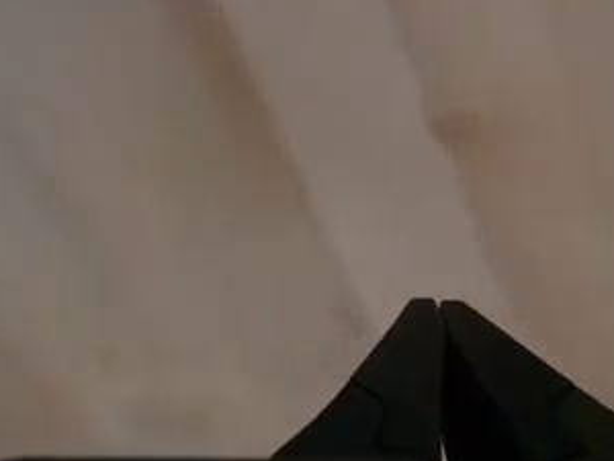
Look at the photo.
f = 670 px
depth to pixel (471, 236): 8.6 inches.
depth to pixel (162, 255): 8.2 inches.
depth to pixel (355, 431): 2.5 inches.
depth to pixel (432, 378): 3.0 inches.
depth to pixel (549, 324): 9.1 inches.
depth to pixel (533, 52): 8.2 inches.
